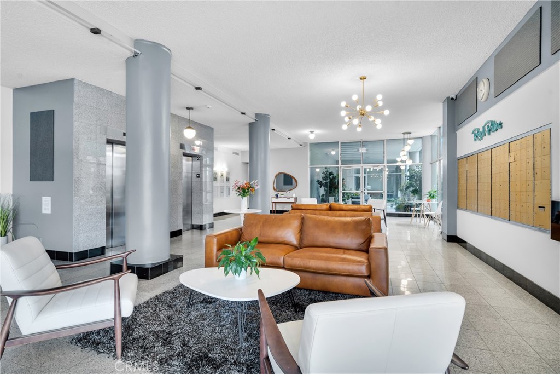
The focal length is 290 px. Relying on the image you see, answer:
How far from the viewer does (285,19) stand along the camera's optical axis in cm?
354

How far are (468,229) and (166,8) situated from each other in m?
6.32

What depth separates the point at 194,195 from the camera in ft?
28.1

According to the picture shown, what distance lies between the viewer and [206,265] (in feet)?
11.6

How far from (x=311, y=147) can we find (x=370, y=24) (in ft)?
32.9

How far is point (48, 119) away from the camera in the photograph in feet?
17.0

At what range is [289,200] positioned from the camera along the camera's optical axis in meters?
11.8

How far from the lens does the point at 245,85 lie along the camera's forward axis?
227 inches

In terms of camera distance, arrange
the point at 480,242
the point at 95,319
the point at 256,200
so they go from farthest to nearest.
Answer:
the point at 256,200
the point at 480,242
the point at 95,319

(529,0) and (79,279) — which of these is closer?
(529,0)

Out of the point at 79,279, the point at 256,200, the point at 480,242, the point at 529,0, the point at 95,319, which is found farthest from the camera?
the point at 256,200

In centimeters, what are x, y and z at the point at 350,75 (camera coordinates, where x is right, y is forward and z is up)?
(131, 530, 206)

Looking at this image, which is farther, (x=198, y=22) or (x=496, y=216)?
(x=496, y=216)

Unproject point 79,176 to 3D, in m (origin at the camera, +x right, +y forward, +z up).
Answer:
(-3.56, 5.07, 0.19)

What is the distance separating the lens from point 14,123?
5445 mm

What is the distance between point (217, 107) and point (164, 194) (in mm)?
3533

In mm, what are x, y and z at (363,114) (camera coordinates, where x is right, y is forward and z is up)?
(1806, 6156, 1553)

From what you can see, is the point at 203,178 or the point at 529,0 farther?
the point at 203,178

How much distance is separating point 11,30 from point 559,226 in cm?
657

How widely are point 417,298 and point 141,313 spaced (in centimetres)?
272

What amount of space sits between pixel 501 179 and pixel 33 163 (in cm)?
796

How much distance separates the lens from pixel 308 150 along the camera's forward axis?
13.6 m

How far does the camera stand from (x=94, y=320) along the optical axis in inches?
84.3
